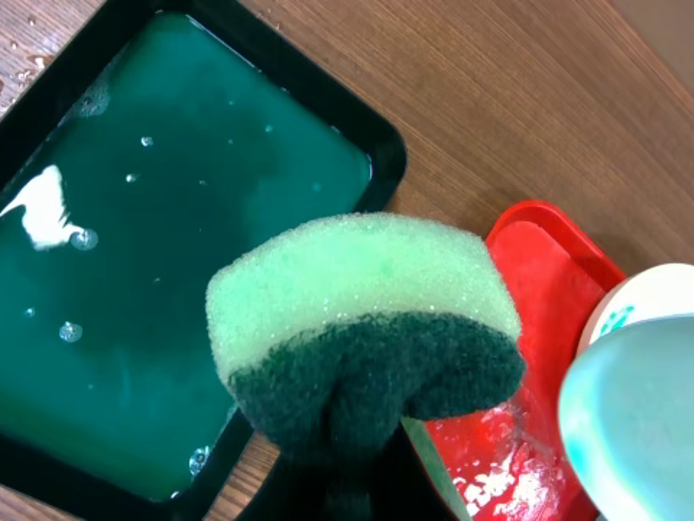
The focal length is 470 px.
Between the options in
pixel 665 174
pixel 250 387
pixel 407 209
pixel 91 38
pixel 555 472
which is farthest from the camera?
pixel 665 174

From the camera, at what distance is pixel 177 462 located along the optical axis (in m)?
0.272

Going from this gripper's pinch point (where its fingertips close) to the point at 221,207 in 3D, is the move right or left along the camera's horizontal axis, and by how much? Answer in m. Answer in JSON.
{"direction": "left", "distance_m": 0.078}

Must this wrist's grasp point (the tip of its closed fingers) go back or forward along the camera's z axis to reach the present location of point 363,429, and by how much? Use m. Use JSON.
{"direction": "back", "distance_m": 0.026}

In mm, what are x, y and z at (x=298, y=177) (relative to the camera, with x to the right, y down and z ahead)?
(-32, -55, 311)

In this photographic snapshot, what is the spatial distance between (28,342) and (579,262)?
0.391 metres

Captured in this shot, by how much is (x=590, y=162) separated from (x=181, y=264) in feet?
1.148

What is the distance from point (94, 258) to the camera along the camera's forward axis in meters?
0.266

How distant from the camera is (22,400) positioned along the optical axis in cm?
24.9

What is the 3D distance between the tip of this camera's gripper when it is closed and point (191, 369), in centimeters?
20.8

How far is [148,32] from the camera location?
0.935ft

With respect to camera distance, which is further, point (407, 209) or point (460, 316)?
point (407, 209)

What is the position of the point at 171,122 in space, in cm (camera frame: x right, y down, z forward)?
(-10.7, -8.4, 28.6)

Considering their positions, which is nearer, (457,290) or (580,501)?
(457,290)

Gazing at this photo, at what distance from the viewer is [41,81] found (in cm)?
23.1

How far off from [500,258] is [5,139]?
12.65 inches

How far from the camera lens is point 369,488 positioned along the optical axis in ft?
0.248

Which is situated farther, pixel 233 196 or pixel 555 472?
pixel 555 472

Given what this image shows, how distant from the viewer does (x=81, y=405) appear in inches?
10.17

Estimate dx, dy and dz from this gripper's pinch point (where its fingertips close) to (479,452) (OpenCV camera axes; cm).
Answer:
(9.7, 10.8, 24.9)

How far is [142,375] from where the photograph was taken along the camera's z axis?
10.62 inches

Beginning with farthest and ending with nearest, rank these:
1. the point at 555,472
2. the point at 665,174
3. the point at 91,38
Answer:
the point at 665,174 > the point at 555,472 > the point at 91,38

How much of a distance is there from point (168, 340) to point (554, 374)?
11.45 inches

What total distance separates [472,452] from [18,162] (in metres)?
0.342

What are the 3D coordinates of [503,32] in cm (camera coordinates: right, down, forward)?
(13.0, -18.9, 38.7)

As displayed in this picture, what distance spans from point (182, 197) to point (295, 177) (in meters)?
0.072

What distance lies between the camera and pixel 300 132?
1.026ft
